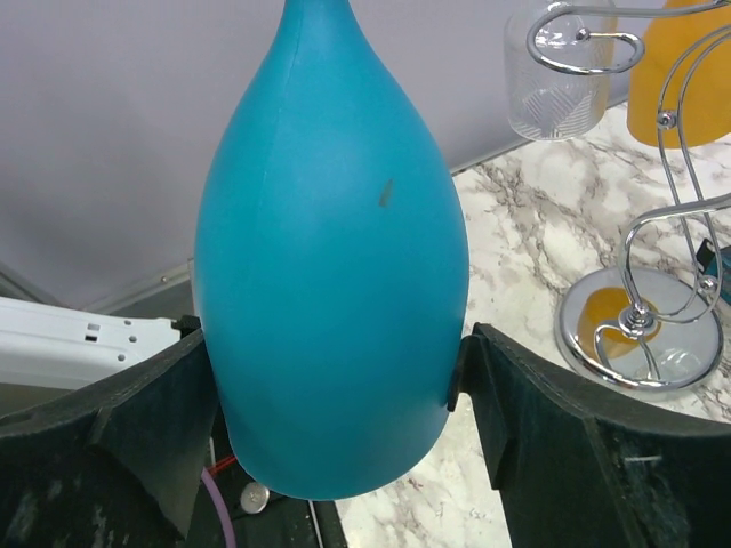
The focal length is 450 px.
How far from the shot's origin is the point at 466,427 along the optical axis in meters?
0.433

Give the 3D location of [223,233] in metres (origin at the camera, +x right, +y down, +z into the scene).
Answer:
(-0.032, -0.010, 0.098)

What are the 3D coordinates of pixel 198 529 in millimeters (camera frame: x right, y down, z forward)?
(-166, 245, 431)

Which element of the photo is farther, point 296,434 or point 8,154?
point 8,154

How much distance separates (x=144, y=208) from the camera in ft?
1.946

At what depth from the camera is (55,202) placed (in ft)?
1.793

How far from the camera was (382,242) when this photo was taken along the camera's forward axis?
97mm

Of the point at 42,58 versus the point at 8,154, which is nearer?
the point at 42,58

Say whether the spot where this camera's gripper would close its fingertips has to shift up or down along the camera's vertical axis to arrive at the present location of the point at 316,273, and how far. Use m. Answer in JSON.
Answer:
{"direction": "up", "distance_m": 0.020}

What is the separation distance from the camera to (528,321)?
1.596 ft

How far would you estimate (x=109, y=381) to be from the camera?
0.099 meters

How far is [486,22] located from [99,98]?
0.472m

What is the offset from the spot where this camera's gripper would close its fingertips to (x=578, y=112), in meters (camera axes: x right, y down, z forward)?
(0.148, -0.131, 0.152)

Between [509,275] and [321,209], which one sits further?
[509,275]

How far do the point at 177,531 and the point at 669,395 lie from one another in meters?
0.434

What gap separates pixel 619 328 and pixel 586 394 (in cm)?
40.5

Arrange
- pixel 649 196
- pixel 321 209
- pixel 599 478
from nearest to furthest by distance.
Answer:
pixel 599 478 → pixel 321 209 → pixel 649 196

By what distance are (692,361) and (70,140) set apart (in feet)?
2.242

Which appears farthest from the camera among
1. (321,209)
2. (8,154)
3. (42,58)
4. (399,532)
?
(8,154)

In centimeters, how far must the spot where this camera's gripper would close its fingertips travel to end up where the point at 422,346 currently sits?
4.2

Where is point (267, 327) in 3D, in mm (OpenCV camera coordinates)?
(-23, 11, 100)

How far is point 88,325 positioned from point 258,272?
1.042 feet

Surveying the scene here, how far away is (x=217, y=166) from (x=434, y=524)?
0.387 meters

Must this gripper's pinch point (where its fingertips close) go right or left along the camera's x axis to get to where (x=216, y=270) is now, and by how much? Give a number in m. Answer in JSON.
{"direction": "left", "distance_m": 0.029}

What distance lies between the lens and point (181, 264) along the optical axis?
67.8cm

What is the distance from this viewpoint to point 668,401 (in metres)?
0.404

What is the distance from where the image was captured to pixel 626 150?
1.999ft
